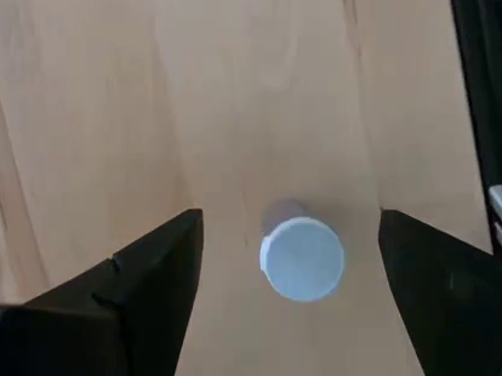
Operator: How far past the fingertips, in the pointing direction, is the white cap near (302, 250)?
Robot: about 0.018 m
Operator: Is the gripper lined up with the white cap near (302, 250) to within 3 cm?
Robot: yes
